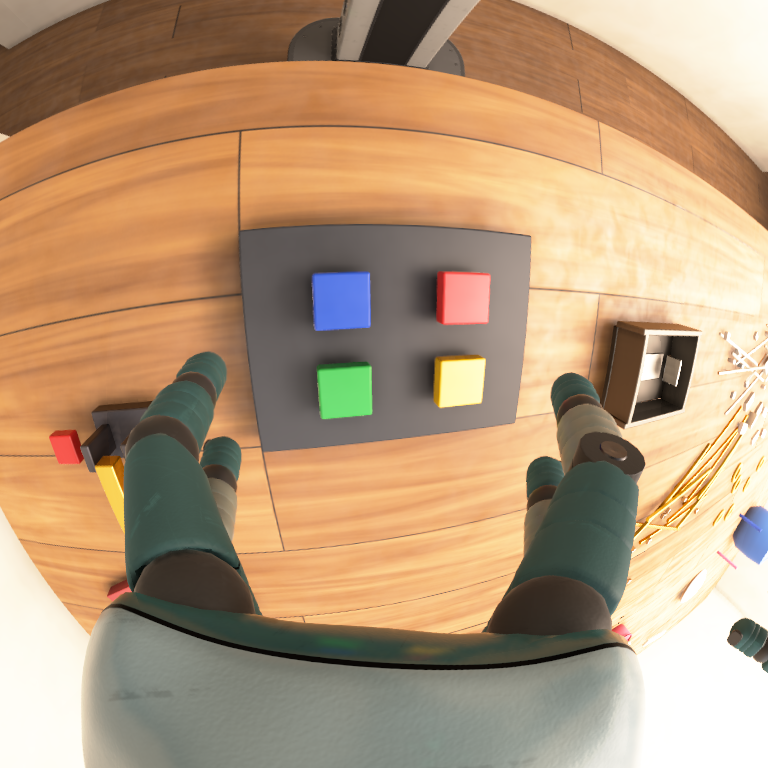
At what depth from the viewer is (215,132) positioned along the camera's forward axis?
0.21m

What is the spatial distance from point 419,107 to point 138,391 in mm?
356

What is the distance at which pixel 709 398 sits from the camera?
481 mm

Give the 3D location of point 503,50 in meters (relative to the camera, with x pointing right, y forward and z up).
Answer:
(0.423, 0.802, 1.180)

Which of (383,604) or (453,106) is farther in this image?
(383,604)

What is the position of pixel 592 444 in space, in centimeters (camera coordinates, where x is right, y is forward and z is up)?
(4.8, 7.1, -1.4)

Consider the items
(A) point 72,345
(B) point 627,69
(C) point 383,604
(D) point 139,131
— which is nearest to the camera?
(D) point 139,131

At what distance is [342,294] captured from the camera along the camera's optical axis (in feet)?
0.78

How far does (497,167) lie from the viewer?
10.75 inches

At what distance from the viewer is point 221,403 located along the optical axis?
292 mm

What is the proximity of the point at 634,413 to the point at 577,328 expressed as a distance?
0.482ft

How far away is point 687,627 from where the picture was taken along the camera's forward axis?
136.8cm

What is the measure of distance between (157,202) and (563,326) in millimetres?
408

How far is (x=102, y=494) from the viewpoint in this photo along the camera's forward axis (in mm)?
290

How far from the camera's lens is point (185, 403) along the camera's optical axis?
8.3 cm

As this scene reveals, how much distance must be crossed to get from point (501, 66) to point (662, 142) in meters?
0.94

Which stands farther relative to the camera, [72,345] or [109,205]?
[72,345]

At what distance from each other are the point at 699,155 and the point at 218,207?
2.34 metres

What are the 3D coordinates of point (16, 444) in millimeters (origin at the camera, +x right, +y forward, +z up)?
(-423, 244, -70)

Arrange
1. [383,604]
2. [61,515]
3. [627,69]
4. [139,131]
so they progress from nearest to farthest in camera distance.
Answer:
[139,131] < [61,515] < [383,604] < [627,69]

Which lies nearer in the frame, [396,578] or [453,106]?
[453,106]

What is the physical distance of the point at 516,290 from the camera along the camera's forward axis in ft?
0.94

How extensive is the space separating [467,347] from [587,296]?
6.85 inches
